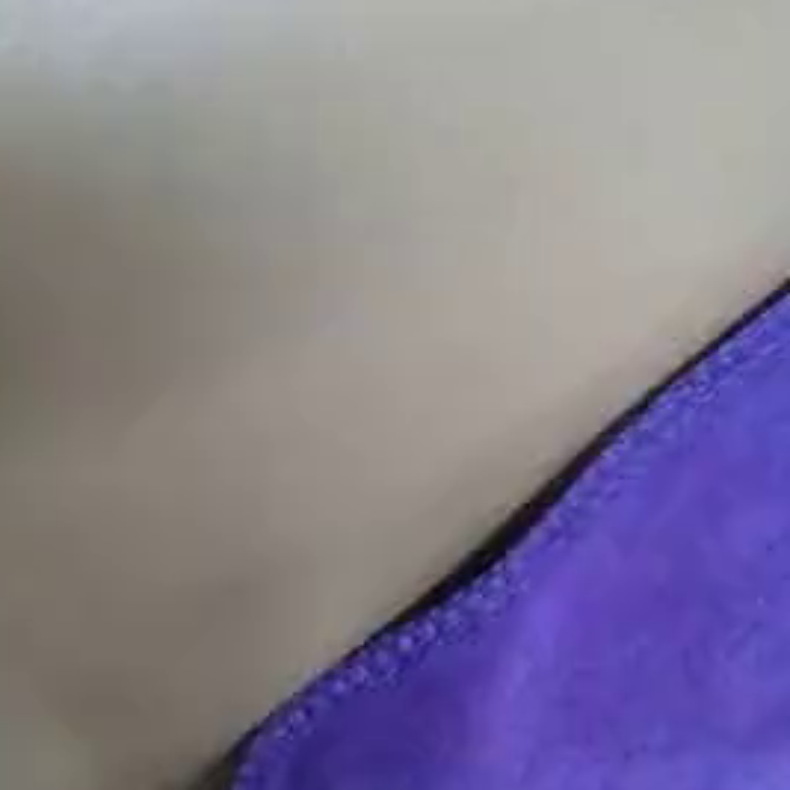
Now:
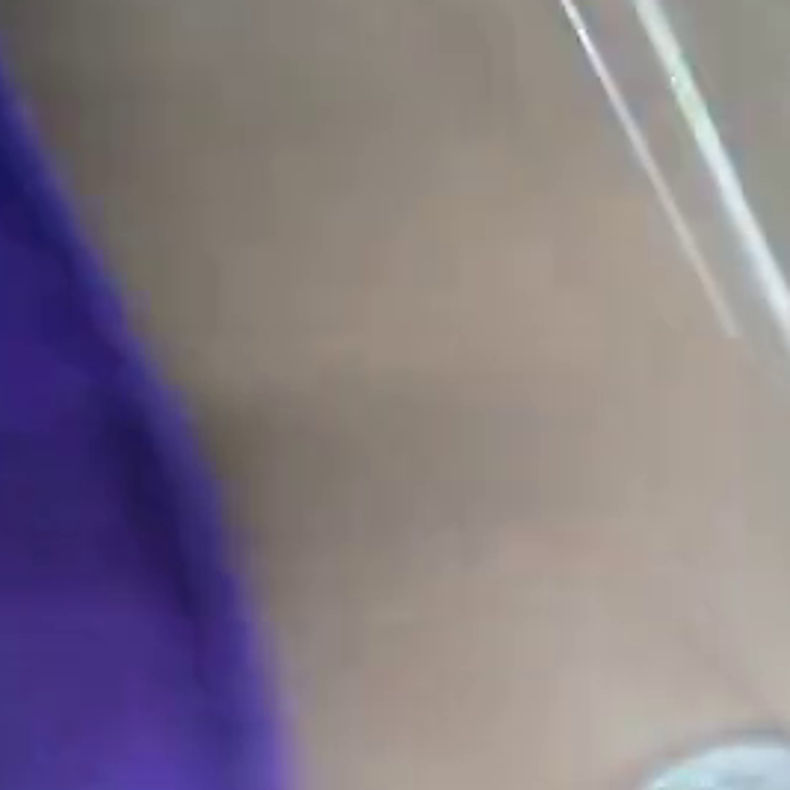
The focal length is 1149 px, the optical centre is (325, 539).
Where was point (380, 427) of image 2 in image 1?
out of view
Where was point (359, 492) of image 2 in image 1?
out of view
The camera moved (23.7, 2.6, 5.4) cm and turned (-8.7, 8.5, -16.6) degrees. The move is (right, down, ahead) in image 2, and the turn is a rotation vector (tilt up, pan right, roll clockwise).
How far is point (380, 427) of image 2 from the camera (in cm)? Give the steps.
Same point in image 1: out of view, so can't triangulate
Depth by eye: about 25.0 cm
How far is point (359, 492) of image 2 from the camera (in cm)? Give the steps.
Same point in image 1: out of view, so can't triangulate
Depth by eye: about 25.9 cm
